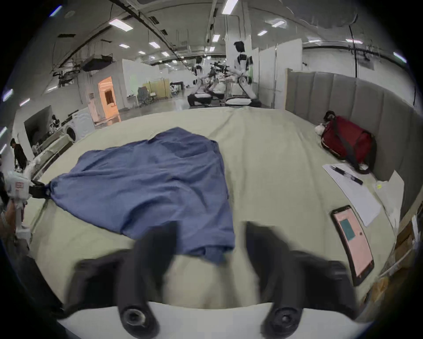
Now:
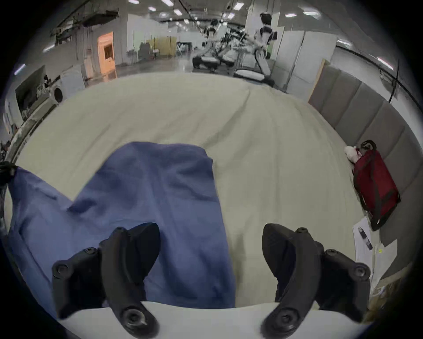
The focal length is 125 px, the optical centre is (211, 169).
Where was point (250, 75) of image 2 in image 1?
[238, 102]
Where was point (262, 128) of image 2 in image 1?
[237, 129]
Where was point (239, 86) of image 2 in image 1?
[225, 111]
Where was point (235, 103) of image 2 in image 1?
[221, 121]
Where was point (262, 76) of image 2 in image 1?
[249, 100]
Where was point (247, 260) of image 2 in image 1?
[229, 172]
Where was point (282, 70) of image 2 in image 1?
[267, 90]
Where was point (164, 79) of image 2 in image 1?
[172, 115]
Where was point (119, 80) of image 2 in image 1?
[135, 119]
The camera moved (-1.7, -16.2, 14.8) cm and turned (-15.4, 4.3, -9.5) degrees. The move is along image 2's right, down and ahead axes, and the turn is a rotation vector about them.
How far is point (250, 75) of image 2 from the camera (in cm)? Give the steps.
Same point in image 1: (238, 102)
Lens distortion: too large to triangulate
Estimated depth ≈ 159.0 cm
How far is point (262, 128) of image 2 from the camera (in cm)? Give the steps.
Same point in image 1: (237, 129)
Lens distortion: too large to triangulate
Estimated depth ≈ 26.9 cm
